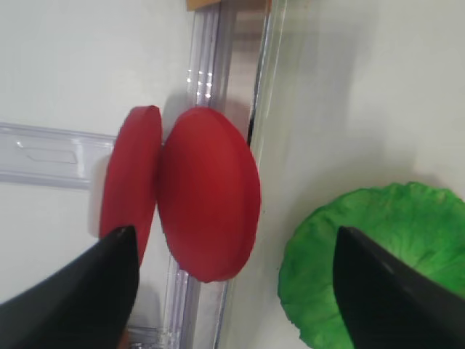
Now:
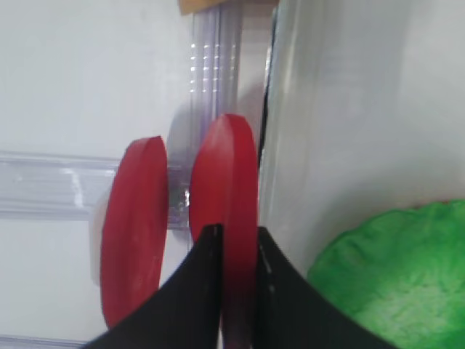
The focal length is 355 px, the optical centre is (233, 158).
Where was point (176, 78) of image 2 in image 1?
[175, 67]
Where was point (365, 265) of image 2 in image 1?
[337, 240]
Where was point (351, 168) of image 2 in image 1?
[325, 155]
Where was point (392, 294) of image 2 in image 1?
hidden
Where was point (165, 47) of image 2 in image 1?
[168, 40]
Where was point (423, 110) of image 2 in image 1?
[385, 106]
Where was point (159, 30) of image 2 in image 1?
[164, 24]
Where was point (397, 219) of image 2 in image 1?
[364, 196]
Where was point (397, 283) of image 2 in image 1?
hidden
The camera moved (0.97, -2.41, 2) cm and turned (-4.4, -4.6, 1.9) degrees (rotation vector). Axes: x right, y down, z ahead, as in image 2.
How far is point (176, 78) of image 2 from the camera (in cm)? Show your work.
In image 1: (175, 67)
Lens distortion: small
Corrected for the turn = (175, 67) rotated by (4.4, 4.6, -1.9) degrees = (200, 40)
Parallax in y = 40 − 78 = -38 px
Pixels from centre = 40 − 158 = -118 px
Depth = (focal length × move down − pixels from centre × move ahead) / parallax = (355 × (-2.41) − (-118) × 2) / (-38) = (-855.55 − (-236)) / (-38) = -619.55 / (-38) = 16.3 cm
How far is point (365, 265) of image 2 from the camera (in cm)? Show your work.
In image 1: (337, 240)
Lens distortion: small
Corrected for the turn = (337, 240) rotated by (4.4, 4.6, -1.9) degrees = (369, 210)
Parallax in y = 210 − 265 = -55 px
Pixels from centre = 210 − 158 = 52 px
Depth = (focal length × move down − pixels from centre × move ahead) / parallax = (355 × (-2.41) − 52 × 2) / (-55) = (-855.55 − 104) / (-55) = -959.55 / (-55) = 17.4 cm
